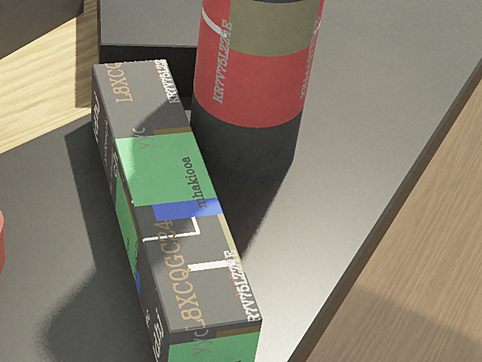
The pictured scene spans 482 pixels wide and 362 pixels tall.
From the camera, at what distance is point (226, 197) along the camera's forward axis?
1.809 feet

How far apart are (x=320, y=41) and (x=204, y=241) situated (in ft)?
0.79

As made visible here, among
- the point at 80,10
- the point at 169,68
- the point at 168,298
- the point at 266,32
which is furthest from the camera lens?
the point at 80,10

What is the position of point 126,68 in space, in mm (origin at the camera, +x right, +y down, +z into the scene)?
(-61, -61, 559)

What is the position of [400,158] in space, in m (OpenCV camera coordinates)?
(0.091, -0.013, 0.591)

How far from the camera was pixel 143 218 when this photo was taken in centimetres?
47.7

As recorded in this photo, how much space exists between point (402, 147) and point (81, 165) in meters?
0.18

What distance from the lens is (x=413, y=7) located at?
0.71m

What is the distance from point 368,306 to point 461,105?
1.02 metres

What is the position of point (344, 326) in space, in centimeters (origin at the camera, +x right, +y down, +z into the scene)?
(16.2, 22.7, 162.1)

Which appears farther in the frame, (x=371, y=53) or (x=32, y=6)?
(x=371, y=53)

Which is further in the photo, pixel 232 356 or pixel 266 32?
pixel 266 32

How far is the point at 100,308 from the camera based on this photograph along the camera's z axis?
48.6cm

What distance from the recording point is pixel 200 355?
44.7cm

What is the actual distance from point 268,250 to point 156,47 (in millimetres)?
138

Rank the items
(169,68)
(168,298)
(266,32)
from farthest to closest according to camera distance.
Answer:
(169,68) → (266,32) → (168,298)

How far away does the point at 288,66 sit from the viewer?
0.51 m

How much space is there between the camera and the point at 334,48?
0.67 metres

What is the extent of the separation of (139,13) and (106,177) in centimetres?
10.9

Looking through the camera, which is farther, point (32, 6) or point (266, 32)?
point (32, 6)

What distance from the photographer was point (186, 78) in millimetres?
600

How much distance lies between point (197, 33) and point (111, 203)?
4.69 inches

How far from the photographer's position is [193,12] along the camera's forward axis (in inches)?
24.05
